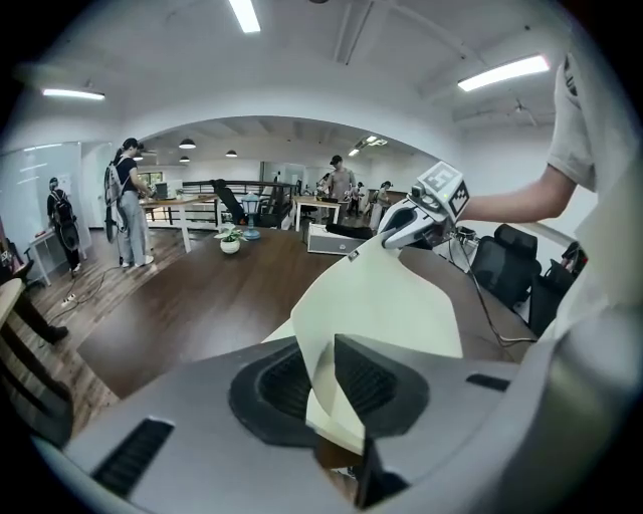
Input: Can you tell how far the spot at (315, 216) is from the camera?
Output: 420 cm
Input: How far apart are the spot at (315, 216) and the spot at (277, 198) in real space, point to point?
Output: 167 cm
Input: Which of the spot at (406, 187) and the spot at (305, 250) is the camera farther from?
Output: The spot at (406, 187)
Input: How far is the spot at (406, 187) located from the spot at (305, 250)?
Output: 470 cm
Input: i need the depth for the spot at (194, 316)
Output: 22 cm
